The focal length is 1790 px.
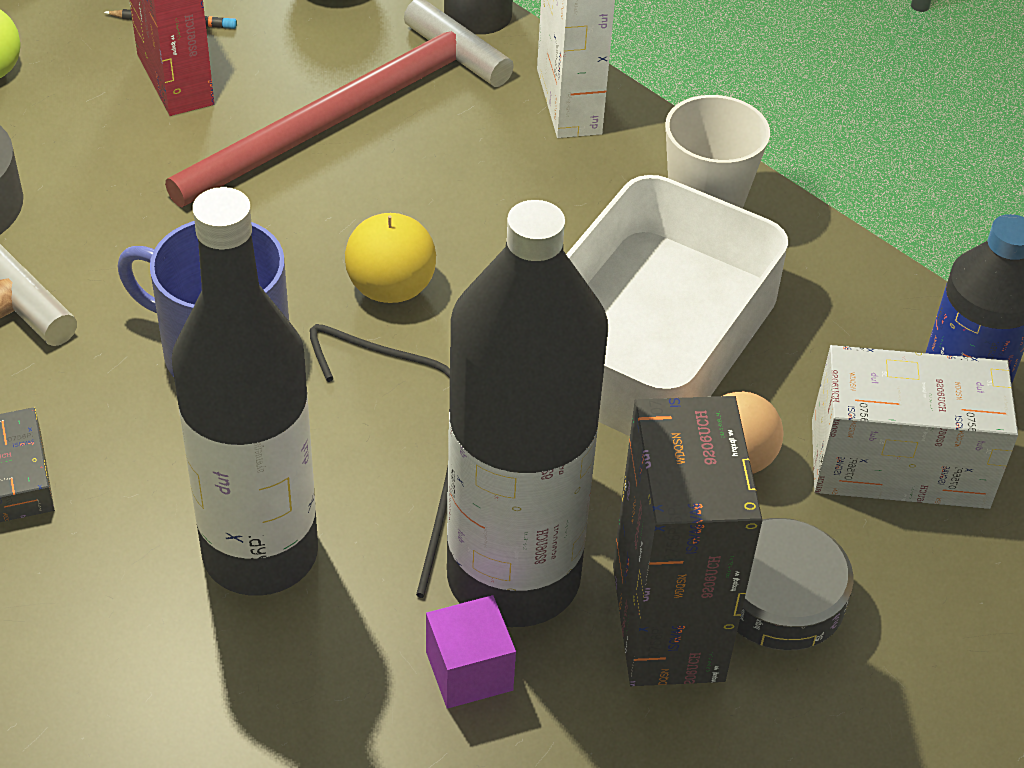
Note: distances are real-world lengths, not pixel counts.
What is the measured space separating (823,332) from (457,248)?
0.931ft

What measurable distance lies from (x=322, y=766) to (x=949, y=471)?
17.94 inches

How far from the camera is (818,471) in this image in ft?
3.960

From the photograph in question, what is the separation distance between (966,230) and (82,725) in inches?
61.38

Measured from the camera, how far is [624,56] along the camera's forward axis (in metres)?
2.538

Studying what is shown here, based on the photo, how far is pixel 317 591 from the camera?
1.148 m

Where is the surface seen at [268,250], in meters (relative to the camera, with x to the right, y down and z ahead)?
(-0.171, -0.094, 1.255)

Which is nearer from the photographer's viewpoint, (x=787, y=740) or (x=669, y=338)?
(x=787, y=740)

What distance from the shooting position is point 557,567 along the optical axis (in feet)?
3.611

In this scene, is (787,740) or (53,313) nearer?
(787,740)

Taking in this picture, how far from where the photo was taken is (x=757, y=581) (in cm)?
112.3

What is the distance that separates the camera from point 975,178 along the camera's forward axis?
7.838 feet

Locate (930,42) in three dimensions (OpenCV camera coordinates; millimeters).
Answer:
(606, -495, 2587)

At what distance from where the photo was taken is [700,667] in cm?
109.8

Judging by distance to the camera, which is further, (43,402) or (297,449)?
(43,402)

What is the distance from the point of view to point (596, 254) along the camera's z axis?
4.369 feet

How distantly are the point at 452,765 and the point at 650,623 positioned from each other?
146 mm
